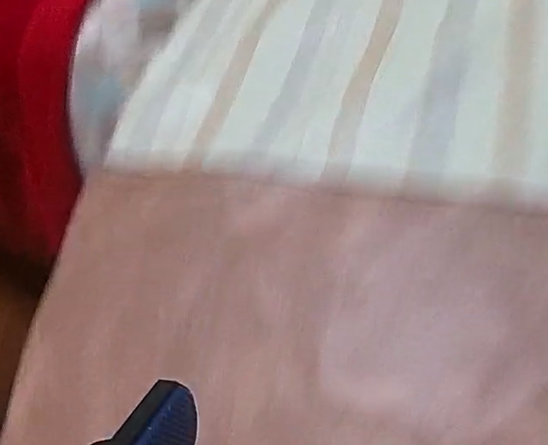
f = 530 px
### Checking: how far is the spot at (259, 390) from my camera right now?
Around 21.2 cm.

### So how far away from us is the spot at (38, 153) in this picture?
Approximately 37.6 cm.

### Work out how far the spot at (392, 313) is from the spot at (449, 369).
They're about 3.3 cm apart.

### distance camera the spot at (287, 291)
Somewhere near 22.8 cm.

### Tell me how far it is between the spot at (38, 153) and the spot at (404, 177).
My estimate is 28.4 cm.

